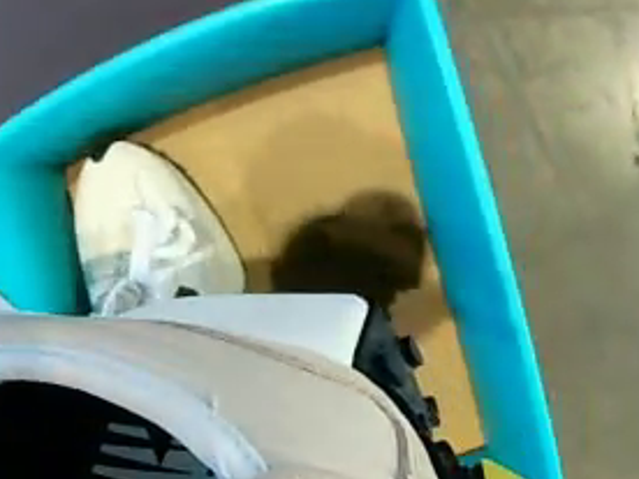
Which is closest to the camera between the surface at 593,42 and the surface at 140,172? The surface at 140,172.
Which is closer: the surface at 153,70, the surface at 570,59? The surface at 153,70.
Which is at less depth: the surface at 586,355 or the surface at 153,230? The surface at 153,230.
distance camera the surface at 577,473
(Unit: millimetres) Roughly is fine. 1247 millimeters.
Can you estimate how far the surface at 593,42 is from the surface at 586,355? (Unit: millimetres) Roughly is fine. 891 millimeters.
